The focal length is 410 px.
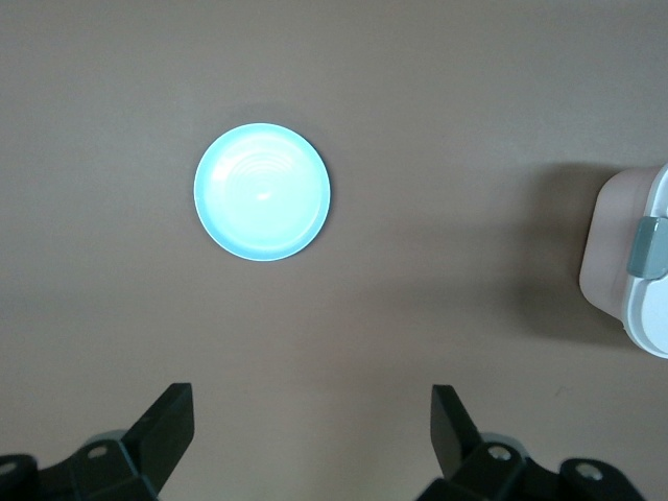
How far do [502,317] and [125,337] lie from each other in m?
0.56

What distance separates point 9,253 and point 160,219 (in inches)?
9.04

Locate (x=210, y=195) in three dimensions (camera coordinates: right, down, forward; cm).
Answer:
(-17.7, -8.3, 56.2)

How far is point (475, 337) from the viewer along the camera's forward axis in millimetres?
597

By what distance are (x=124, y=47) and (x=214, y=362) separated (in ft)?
1.50

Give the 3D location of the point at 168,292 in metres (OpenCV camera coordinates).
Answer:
(-0.248, 0.055, 0.592)

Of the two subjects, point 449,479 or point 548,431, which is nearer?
point 449,479

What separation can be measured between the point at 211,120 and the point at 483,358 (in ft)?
1.71

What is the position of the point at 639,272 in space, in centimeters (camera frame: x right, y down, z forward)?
(32.0, 1.9, 42.5)

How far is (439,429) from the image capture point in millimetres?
140

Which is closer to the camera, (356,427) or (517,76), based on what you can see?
(517,76)

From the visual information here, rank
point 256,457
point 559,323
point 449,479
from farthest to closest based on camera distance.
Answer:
1. point 256,457
2. point 559,323
3. point 449,479

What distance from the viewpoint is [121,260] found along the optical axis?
0.58m

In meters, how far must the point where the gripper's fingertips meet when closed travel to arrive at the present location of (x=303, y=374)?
0.46

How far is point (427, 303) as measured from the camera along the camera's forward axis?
1.934 feet

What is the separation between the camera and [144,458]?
116 mm

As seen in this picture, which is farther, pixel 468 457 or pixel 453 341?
pixel 453 341

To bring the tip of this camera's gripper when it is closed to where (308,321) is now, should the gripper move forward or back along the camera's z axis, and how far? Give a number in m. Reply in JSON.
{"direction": "forward", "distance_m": 0.432}

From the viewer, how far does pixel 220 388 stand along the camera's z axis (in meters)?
0.61

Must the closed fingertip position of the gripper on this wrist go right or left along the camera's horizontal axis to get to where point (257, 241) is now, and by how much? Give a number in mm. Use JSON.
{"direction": "left", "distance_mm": 103}

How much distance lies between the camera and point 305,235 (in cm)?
56.6

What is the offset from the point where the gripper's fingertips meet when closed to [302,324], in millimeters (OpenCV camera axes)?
(-41, 39, 432)

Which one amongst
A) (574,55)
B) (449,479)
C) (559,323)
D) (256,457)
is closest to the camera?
(449,479)

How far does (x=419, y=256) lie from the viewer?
0.58 meters

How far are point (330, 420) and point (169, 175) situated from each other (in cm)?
43.2

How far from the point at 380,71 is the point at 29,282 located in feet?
1.93

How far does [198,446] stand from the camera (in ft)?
2.06
